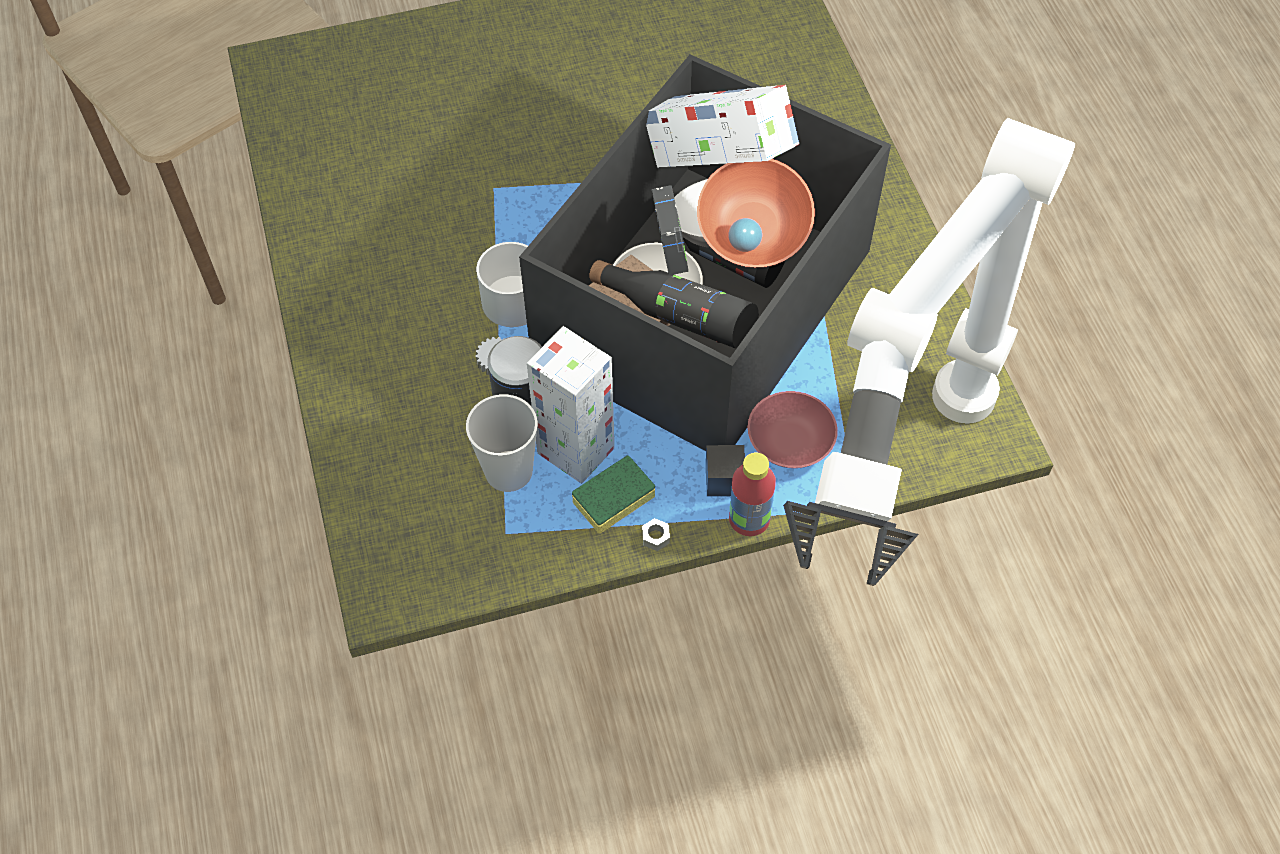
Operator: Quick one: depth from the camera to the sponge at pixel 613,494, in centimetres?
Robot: 189 cm.
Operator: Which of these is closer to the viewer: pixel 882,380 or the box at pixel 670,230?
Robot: Pixel 882,380.
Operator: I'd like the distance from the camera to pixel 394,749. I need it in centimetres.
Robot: 261 cm.
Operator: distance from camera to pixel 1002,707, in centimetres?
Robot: 264 cm.
